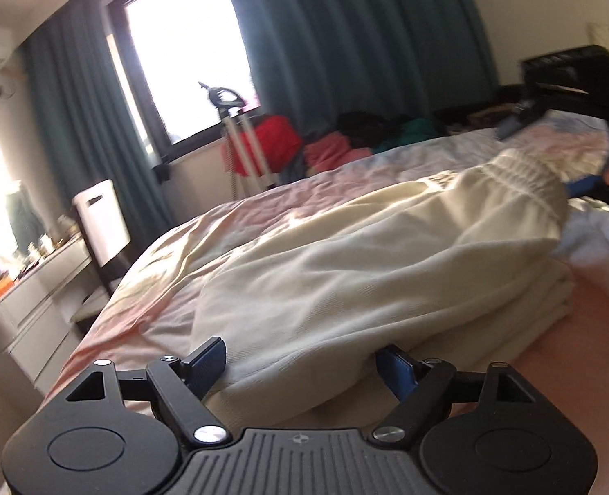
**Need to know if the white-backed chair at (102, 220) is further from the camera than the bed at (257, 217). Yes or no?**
Yes.

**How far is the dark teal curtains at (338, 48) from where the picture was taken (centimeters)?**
Approximately 153.9 centimeters.

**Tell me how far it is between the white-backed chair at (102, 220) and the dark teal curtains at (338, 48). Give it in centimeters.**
Just about 160.7 centimeters.

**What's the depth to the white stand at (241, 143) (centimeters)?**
Its depth is about 129.8 centimeters.

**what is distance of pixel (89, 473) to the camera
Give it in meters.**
The depth is 0.036 meters.

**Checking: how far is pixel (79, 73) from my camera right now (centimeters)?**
That's 147.3 centimeters.

